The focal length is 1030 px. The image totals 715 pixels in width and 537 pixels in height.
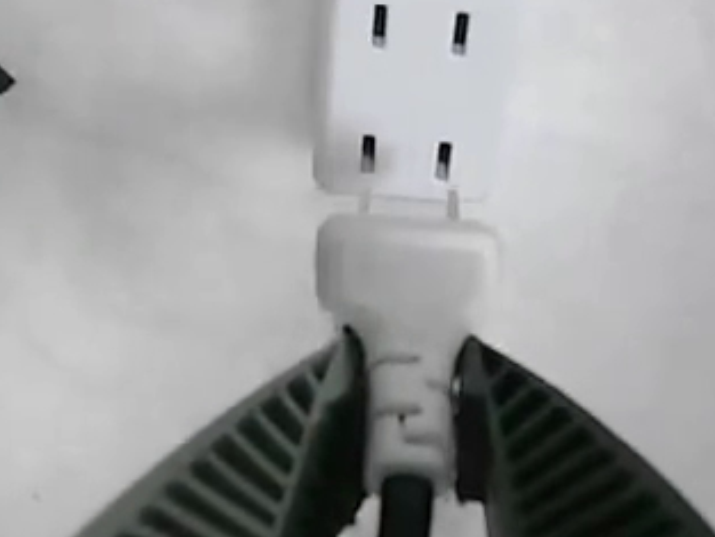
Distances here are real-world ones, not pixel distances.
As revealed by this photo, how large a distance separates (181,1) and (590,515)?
4.34 inches

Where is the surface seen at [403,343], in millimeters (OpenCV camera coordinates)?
(6, 9, 130)

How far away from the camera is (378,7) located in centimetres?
14.8

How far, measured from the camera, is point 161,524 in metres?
0.10

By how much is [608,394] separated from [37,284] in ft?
0.39

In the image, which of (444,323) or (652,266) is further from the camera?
(652,266)

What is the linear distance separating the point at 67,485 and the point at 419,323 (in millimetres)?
141

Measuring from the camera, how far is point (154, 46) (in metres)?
0.17

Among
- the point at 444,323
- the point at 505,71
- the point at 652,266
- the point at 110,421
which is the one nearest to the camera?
the point at 444,323

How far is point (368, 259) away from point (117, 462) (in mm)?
129

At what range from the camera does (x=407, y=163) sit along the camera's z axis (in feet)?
0.51

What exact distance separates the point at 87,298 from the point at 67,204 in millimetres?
22

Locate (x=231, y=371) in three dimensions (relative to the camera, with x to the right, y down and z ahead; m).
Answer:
(-0.026, 0.021, 0.220)

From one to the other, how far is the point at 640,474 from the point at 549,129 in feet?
0.30

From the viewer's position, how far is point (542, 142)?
0.18m

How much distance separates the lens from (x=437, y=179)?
15.6 cm

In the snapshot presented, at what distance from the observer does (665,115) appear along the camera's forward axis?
178 mm

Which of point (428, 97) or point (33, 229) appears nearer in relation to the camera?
point (428, 97)

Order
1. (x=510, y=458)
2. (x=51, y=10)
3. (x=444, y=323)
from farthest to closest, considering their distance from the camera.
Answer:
1. (x=51, y=10)
2. (x=444, y=323)
3. (x=510, y=458)

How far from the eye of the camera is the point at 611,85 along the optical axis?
0.573 ft

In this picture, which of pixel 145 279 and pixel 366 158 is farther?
pixel 145 279

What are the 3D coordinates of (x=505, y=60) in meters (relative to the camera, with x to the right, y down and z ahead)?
(0.022, -0.031, 0.150)

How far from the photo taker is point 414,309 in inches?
5.12
